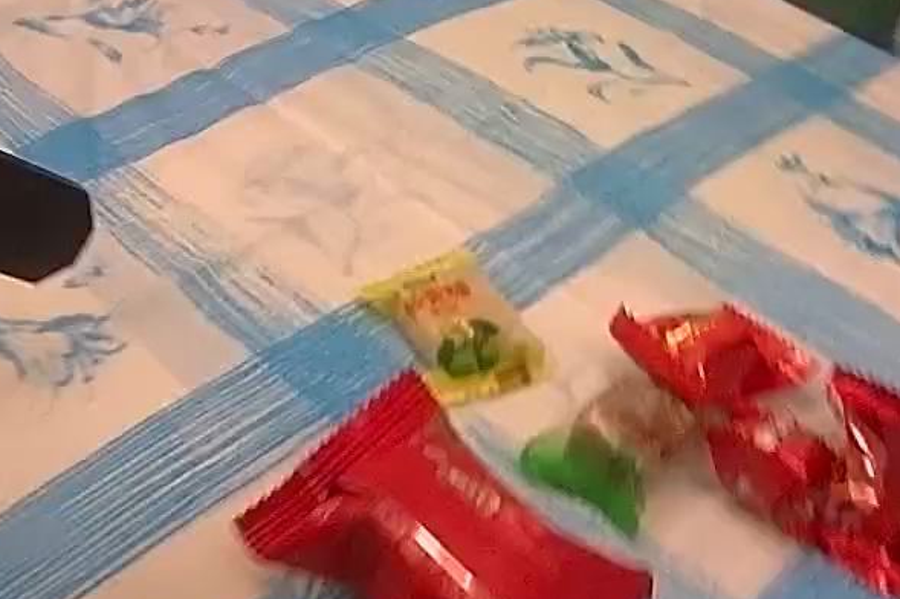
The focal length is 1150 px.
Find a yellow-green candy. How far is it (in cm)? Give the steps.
Position in the image: (454, 326)
Edges: (419, 359), (501, 296)
Size in pixels = sqrt((501 - 419)**2 + (359 - 296)**2) = 103 px
True size ~ 2.6 cm
Depth = focal length * true size / size in pixels = 1150 * 2.6 / 103 = 29.0 cm
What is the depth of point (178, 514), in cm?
23.1
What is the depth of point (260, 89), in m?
0.348
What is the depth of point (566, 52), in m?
0.392
